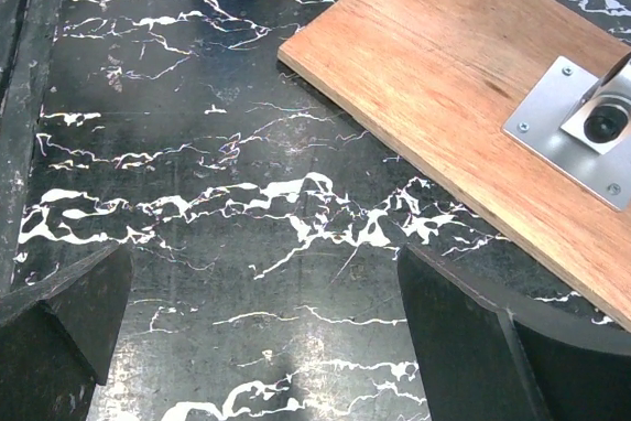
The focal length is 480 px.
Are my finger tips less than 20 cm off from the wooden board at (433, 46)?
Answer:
no
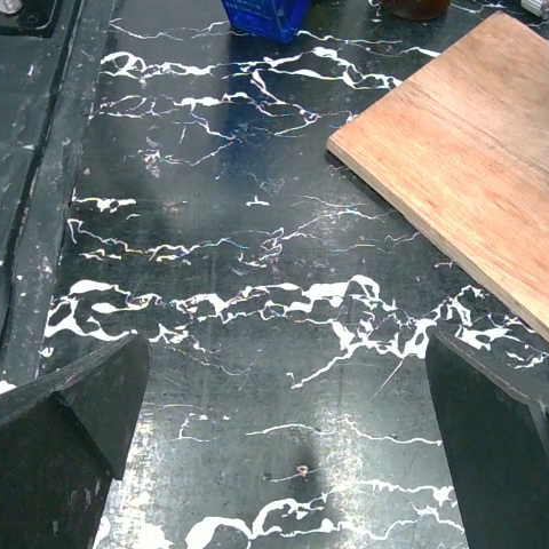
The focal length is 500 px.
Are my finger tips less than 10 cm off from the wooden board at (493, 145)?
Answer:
no
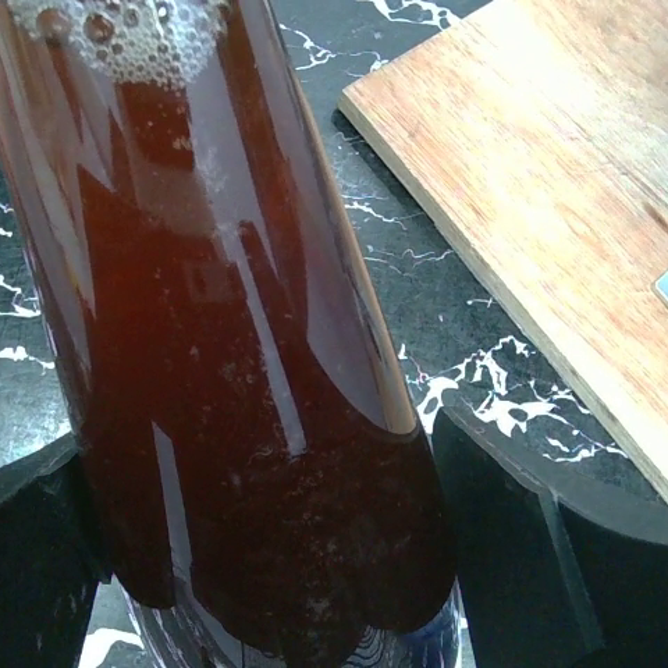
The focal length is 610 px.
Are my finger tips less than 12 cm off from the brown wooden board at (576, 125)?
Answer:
no
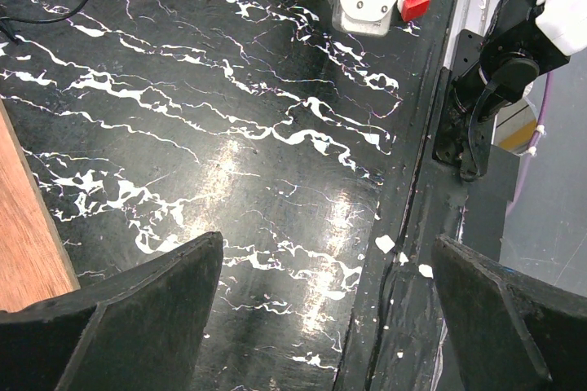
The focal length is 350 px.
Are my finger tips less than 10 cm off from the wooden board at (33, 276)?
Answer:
no
